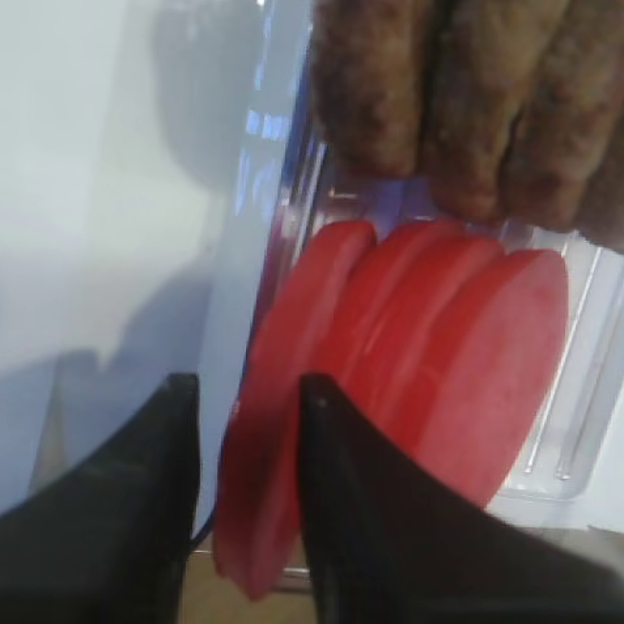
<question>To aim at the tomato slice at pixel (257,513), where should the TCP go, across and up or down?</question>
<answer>Move 0.001 m right and 0.012 m down.</answer>
